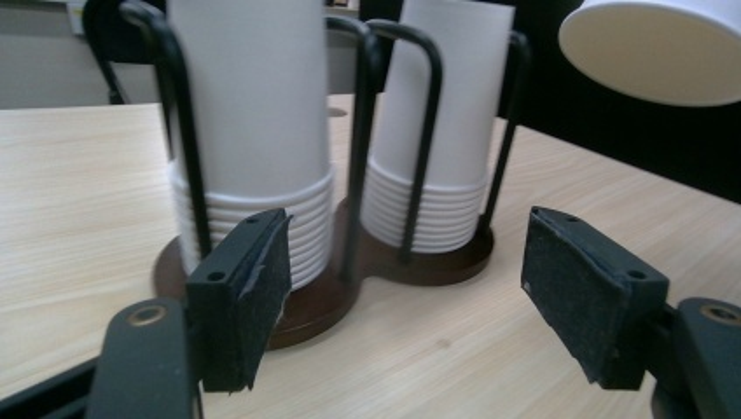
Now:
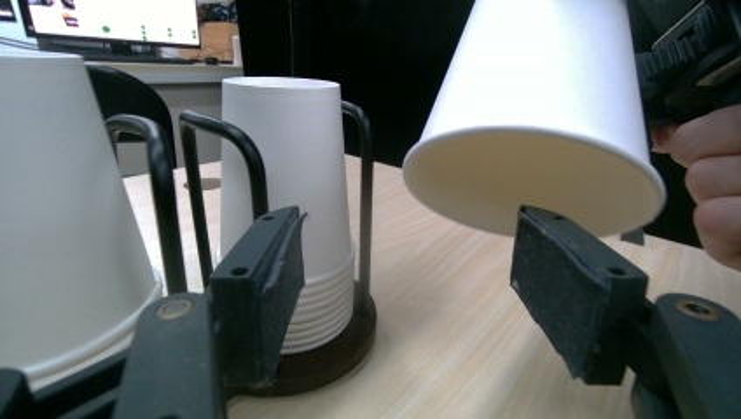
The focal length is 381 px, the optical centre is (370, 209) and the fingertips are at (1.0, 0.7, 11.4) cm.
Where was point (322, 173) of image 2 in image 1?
[482, 90]
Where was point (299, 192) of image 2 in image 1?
[460, 105]
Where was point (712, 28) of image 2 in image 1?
out of view
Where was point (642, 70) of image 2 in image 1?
out of view
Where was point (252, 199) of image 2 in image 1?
[426, 102]
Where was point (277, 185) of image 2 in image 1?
[443, 95]
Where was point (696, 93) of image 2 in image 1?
out of view
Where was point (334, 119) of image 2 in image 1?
[502, 40]
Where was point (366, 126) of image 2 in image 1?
[526, 54]
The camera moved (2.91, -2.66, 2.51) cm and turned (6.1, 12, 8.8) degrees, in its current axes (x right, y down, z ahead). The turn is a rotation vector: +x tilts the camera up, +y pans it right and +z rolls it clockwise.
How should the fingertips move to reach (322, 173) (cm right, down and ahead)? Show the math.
Same point in image 1: (482, 90)
Lens distortion: small
With the camera's turn undone = (482, 90) rotated by (-6.1, -12, -8.8) degrees = (382, 128)
Shift in x = 382 − 322 = 60 px
Pixels from centre = 382 − 370 = 12 px
Depth = (focal length × move right − pixels from centre × move ahead) ÷ shift = (381 × 2.91 − 12 × 2.51) ÷ 60 = (1108.71 − 30.12) ÷ 60 = 1078.59 ÷ 60 = 18.0 cm
Right of the camera = (x − centre x) × depth ÷ focal length = (322 − 370) × 18.0 ÷ 381 = -2.3 cm
Down from the camera = (y − centre y) × depth ÷ focal length = (173 − 209) × 18.0 ÷ 381 = -1.7 cm
Offset = (right, down, depth) − fingertips = (-2.3, -1.7, 18.0) − (1.0, 0.7, 11.4) = (-3.3, -2.4, 6.6) cm
Between the fingers? no
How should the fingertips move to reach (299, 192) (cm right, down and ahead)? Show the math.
Same point in image 1: (460, 105)
Lens distortion: small
With the camera's turn undone = (460, 105) rotated by (-6.1, -12, -8.8) degrees = (365, 143)
Shift in x = 365 − 299 = 66 px
Pixels from centre = 365 − 370 = -5 px
Depth = (focal length × move right − pixels from centre × move ahead) ÷ shift = (381 × 2.91 − (-5) × 2.51) ÷ 66 = (1108.71 − (-12.55)) ÷ 66 = 1121.26 ÷ 66 = 17.0 cm
Right of the camera = (x − centre x) × depth ÷ focal length = (299 − 370) × 17.0 ÷ 381 = -3.2 cm
Down from the camera = (y − centre y) × depth ÷ focal length = (192 − 209) × 17.0 ÷ 381 = -0.8 cm
Offset = (right, down, depth) − fingertips = (-3.2, -0.8, 17.0) − (1.0, 0.7, 11.4) = (-4.2, -1.5, 5.6) cm
Between the fingers? no
